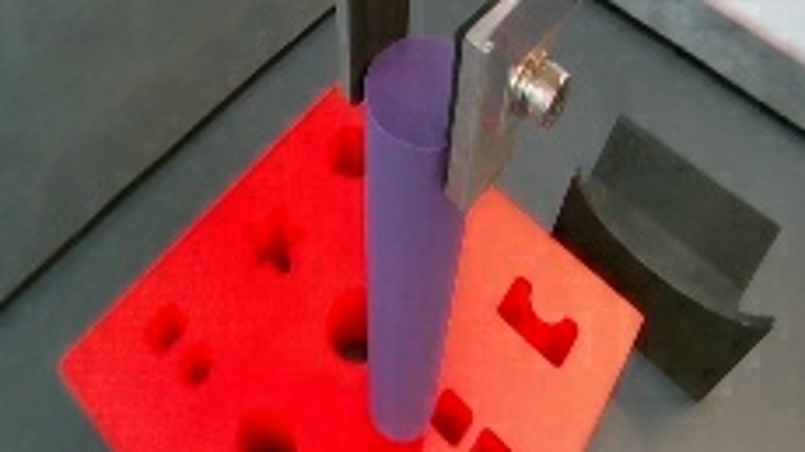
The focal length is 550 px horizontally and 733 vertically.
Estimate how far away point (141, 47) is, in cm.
38.8
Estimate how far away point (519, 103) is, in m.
0.127
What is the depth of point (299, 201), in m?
0.335
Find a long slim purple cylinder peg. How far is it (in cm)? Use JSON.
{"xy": [414, 233], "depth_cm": 17.2}
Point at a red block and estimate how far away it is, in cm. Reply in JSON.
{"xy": [229, 383], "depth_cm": 28.1}
